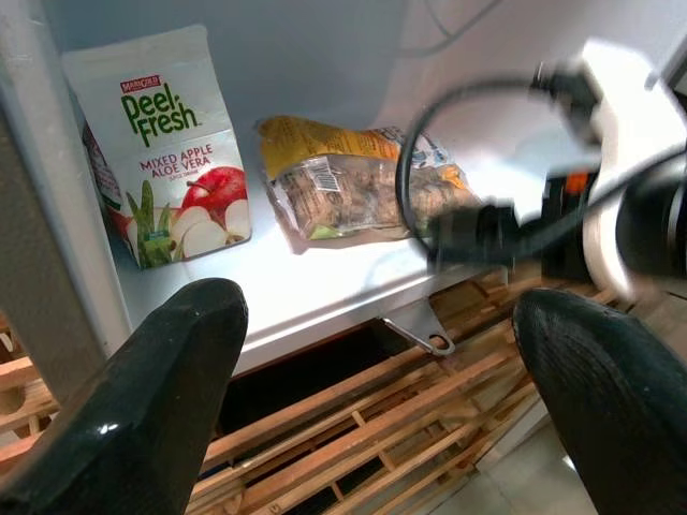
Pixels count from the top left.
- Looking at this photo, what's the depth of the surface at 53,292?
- 0.141 m
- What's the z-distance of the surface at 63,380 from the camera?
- 0.170 m
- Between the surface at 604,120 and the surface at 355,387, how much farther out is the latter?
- 0.061 m
